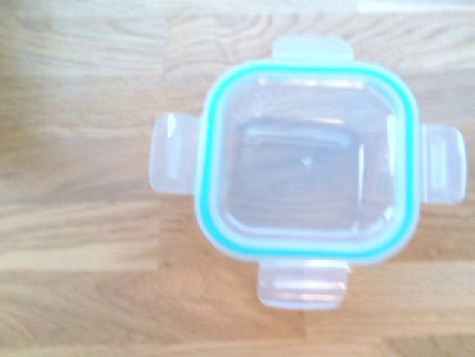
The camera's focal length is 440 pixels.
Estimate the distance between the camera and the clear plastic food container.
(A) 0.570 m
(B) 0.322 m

B

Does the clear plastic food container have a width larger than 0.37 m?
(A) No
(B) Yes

A

